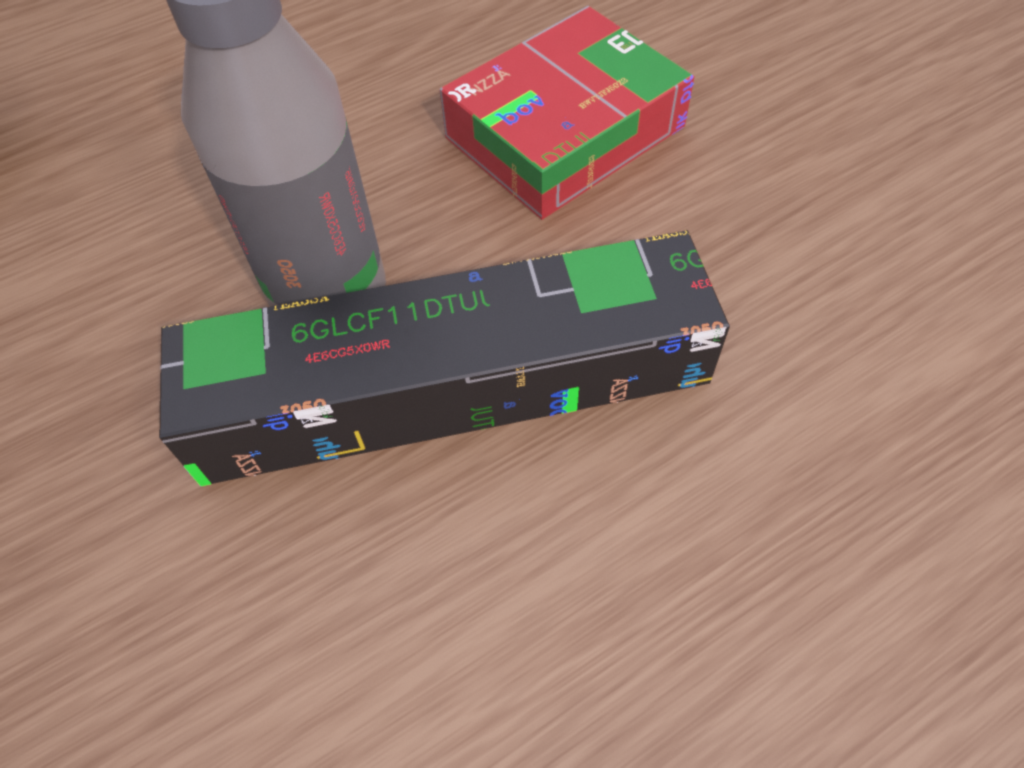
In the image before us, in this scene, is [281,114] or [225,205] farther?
[225,205]

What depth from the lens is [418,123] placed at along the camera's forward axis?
39.1 centimetres

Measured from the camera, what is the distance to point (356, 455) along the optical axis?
29.8cm

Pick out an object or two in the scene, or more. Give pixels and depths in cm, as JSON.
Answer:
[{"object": "box", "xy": [565, 109], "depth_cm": 34.9}]

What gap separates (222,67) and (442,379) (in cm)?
11.3

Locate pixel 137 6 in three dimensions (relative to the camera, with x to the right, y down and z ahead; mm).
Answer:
(-206, -208, 446)

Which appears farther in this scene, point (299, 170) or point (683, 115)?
point (683, 115)

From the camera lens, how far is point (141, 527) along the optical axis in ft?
0.94

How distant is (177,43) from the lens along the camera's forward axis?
0.43 meters

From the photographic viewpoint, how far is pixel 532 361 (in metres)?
0.27

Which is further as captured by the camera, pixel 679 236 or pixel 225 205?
pixel 679 236

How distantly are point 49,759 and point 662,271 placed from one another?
0.25 metres

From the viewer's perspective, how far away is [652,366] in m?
0.29

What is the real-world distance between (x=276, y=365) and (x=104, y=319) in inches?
4.32

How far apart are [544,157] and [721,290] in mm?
91

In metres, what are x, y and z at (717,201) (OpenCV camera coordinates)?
(0.091, -0.081, 0.359)

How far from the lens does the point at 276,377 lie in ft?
0.89

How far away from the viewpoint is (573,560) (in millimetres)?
275
